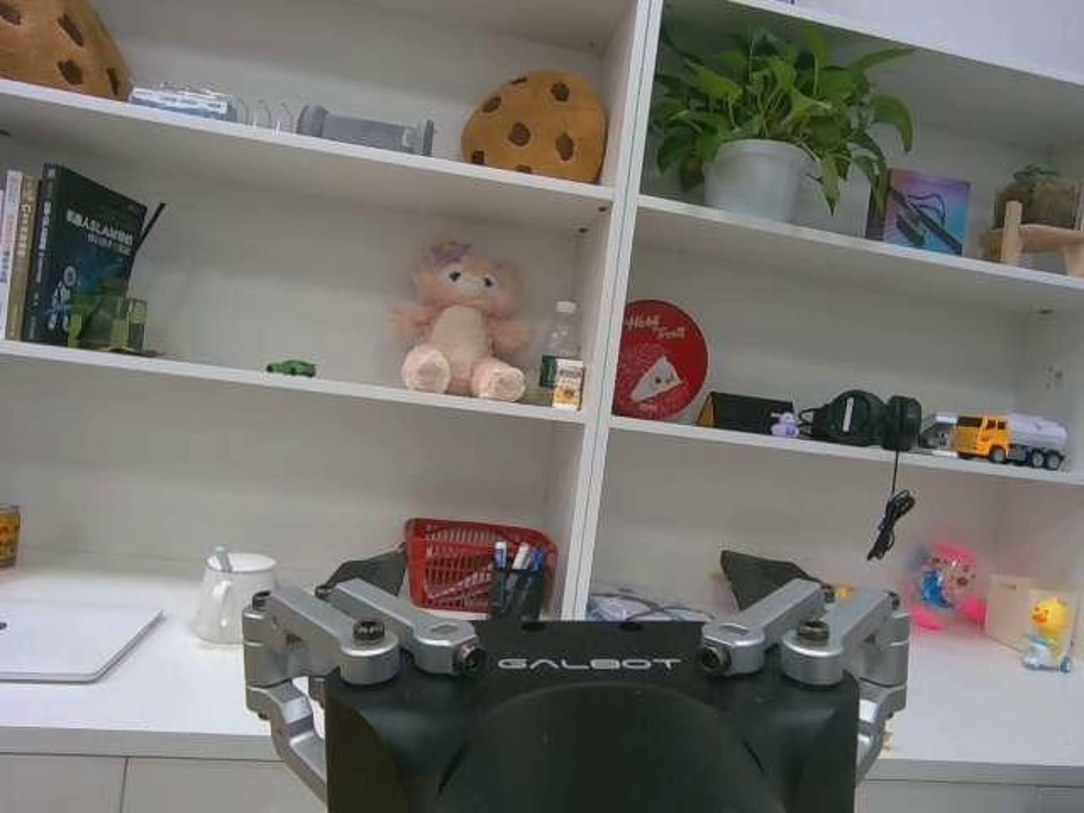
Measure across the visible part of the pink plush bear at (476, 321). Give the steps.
Physical span ~ 22.2 cm
Opposite edges: (393, 313), (525, 326)
Apparent span = sqrt((525 - 393)**2 + (326 - 313)**2) = 133 px
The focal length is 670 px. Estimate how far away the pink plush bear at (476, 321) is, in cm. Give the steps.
Depth = focal length * physical span / apparent span = 670 * 22.2 / 133 = 111.8 cm
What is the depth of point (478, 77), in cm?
120.3
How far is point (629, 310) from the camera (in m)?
1.198
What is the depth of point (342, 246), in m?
1.183
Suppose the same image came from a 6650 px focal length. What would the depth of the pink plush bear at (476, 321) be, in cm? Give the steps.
Depth = focal length * physical span / apparent span = 6650 * 22.2 / 133 = 1110.0 cm
